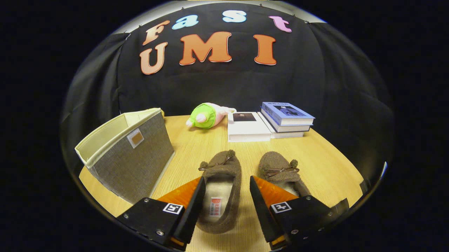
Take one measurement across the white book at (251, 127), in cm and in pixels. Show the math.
Actual size ≈ 16.3 cm
Edge pixels: (227, 127), (266, 127)
Apparent size = 266 - 227 = 39 px
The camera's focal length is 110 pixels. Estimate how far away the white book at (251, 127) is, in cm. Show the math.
Distance from the camera = focal length × actual size / apparent size = 110 × 16.3 / 39 = 46.0 cm
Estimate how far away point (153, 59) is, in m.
0.589
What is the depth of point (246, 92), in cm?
74.3
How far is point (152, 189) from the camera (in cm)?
20.2
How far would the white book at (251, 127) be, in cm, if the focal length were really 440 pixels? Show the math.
Distance from the camera = focal length × actual size / apparent size = 440 × 16.3 / 39 = 183.9 cm
